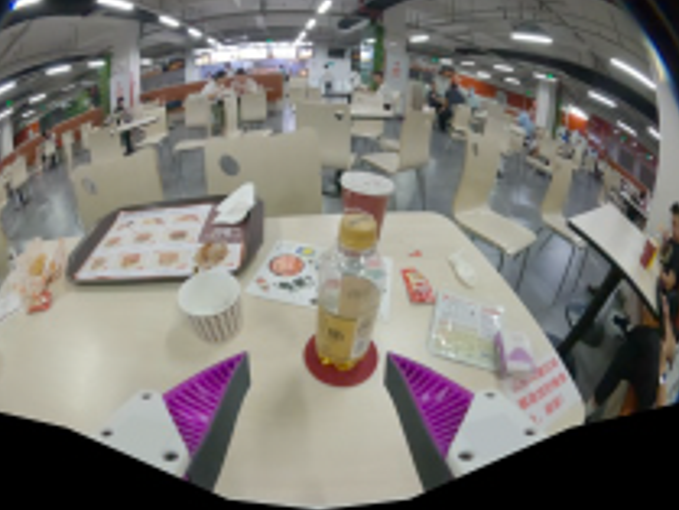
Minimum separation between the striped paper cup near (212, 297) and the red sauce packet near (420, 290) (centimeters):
24.2
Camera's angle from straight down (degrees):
54
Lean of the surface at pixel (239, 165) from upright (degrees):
13
